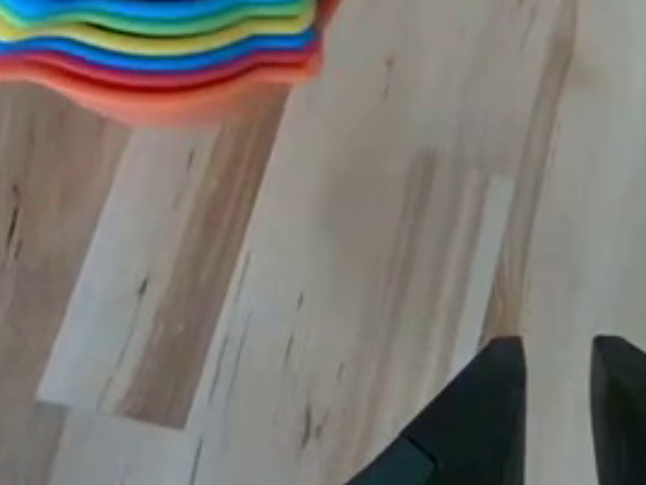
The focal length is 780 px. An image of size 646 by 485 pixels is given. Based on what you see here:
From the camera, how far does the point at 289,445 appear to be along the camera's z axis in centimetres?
26.3

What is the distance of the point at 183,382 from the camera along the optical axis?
26.3 centimetres

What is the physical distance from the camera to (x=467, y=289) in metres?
0.28

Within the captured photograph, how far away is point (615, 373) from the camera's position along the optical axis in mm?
88

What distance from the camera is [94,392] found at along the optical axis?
0.853 feet

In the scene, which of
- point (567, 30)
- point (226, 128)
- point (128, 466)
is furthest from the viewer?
point (567, 30)

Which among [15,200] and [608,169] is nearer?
[15,200]

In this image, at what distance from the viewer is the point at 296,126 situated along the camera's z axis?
0.28 metres

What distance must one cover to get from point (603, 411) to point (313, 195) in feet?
0.63

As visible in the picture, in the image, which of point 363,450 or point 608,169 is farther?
point 608,169

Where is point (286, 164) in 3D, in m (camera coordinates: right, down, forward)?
(-0.011, -0.027, 0.278)

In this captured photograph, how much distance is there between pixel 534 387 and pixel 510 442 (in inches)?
8.39

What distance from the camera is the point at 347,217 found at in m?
0.28

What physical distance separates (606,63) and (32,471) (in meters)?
0.25

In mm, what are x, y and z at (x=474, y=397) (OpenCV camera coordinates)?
(16, 17, 82)

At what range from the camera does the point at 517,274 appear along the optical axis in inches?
11.06

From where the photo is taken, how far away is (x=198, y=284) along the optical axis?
26.8cm

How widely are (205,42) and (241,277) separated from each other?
132 mm

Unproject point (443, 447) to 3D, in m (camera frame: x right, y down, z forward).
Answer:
(0.011, 0.019, 0.071)

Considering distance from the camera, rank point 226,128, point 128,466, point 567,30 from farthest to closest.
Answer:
point 567,30 → point 226,128 → point 128,466

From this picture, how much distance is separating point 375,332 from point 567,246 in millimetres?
80

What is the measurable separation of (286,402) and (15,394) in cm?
8.0
